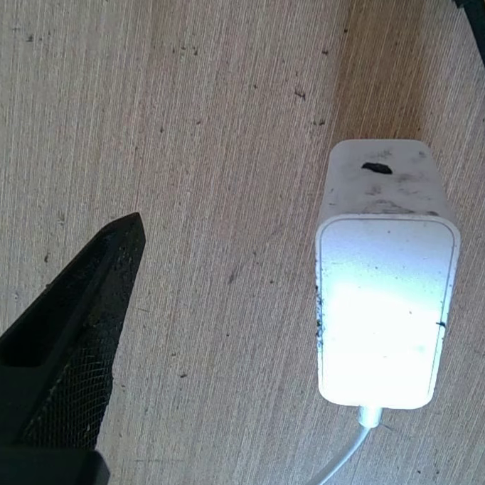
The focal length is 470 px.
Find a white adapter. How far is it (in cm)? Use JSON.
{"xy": [387, 233], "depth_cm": 9.0}
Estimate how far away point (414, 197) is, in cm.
9.4
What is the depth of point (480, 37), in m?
0.125
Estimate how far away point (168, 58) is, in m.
0.143
